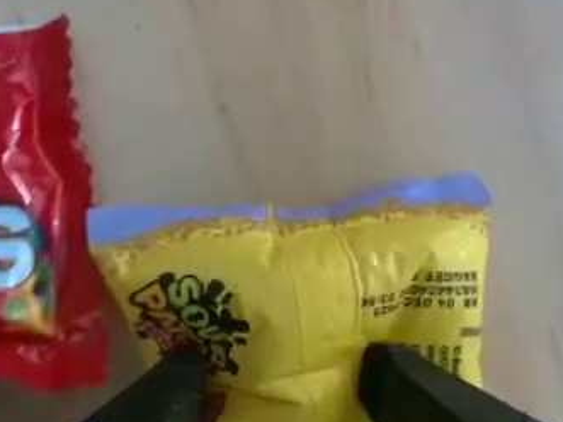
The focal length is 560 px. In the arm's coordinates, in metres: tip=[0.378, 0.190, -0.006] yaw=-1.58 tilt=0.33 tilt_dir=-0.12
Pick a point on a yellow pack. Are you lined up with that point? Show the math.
Yellow pack: at (301, 347)
Spot straight below the gripper: (301, 376)
Error right in the picture ≈ -0.001 m
Error up in the picture ≈ 0.008 m
Picture right, in the arm's axes = (cos(yaw), sin(yaw)) = (cos(-1.58), sin(-1.58)) = (-0.009, -1.000)
Picture up, in the arm's axes = (-sin(yaw), cos(yaw)) = (1.000, -0.009)
Move = error right × picture right + error up × picture up = -0.001 × (-0.009, -1.000) + 0.008 × (1.000, -0.009) = (0.008, 0.001) m
Goal = tip + move = (0.378, 0.190) + (0.008, 0.001) = (0.386, 0.191) m
Length of the move = √(0.008² + 0.001²) = 0.008 m
Lined up (within 0.02 m)? 0.008 < 0.02, so yes
